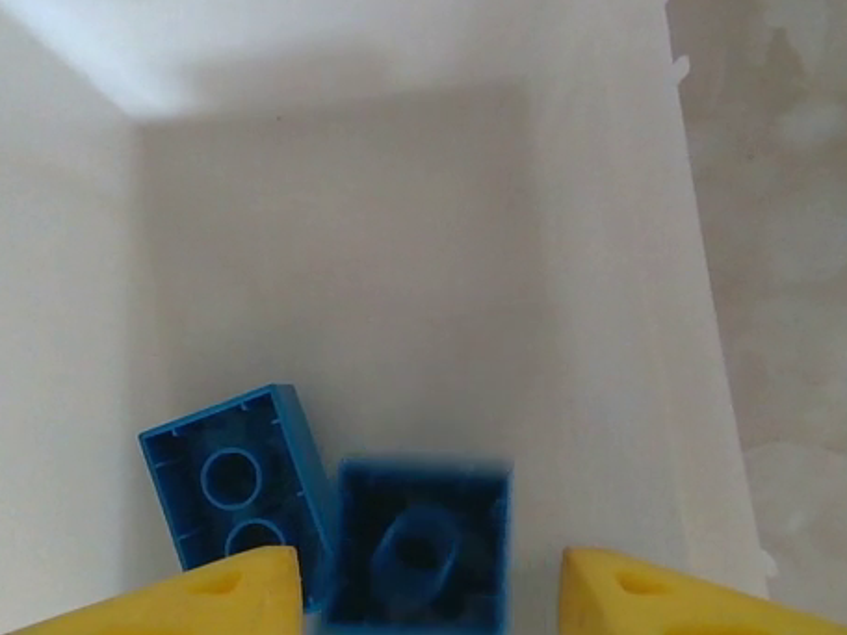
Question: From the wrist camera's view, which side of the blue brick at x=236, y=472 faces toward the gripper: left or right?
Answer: right

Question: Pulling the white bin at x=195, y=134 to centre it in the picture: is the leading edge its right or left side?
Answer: right

